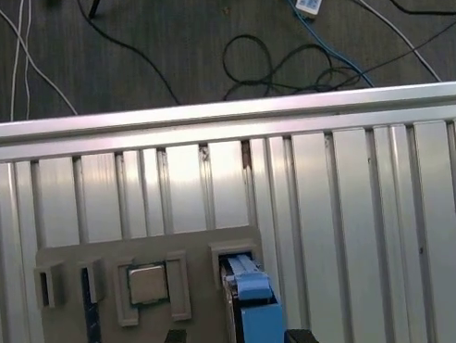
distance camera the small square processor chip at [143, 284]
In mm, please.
323 mm.
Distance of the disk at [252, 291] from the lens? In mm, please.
It's 185 mm away.
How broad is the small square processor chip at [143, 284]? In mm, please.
I'd estimate 31 mm.
